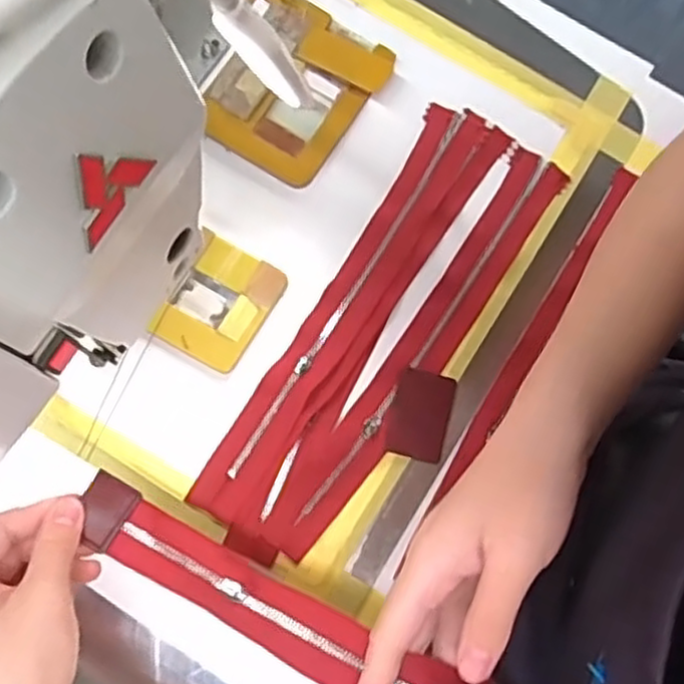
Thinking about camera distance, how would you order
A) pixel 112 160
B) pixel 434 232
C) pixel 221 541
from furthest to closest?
pixel 434 232, pixel 221 541, pixel 112 160

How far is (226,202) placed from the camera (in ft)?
1.505

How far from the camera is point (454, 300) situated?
450 millimetres

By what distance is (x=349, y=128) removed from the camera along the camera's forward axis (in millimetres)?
469

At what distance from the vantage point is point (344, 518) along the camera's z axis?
1.364 feet

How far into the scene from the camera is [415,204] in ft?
1.522

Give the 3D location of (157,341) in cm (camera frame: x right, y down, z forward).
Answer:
(-10.8, 0.0, 43.7)

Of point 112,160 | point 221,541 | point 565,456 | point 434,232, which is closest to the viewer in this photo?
point 112,160

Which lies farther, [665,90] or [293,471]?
[665,90]

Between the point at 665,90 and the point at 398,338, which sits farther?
the point at 665,90

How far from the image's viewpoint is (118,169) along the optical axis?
23.9cm

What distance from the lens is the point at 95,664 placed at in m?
0.442

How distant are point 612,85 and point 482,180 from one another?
11.8 centimetres

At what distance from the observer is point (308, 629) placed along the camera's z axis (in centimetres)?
33.5

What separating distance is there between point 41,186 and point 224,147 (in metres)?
0.264

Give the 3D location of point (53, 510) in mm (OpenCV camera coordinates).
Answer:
(-139, 82, 354)

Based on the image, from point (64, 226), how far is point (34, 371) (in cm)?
7.7

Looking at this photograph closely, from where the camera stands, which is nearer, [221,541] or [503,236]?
[221,541]

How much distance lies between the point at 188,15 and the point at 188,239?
207mm

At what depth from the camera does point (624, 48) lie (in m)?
0.496

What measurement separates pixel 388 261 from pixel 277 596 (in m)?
0.210

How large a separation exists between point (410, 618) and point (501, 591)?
1.60 inches

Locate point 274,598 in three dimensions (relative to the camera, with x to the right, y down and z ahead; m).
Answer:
(-0.032, 0.122, 0.344)
